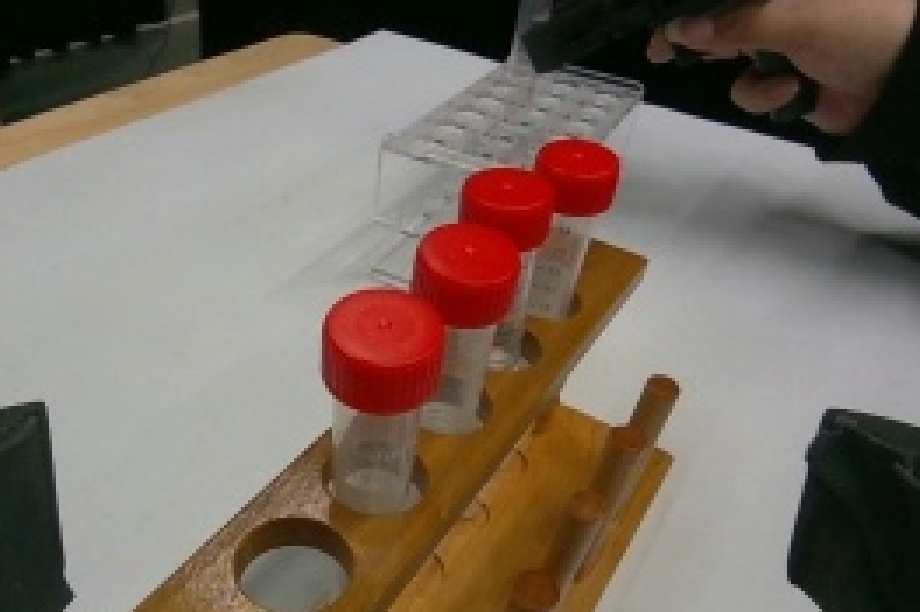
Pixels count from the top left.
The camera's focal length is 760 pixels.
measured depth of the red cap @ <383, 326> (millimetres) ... 127
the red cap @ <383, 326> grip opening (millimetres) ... 20
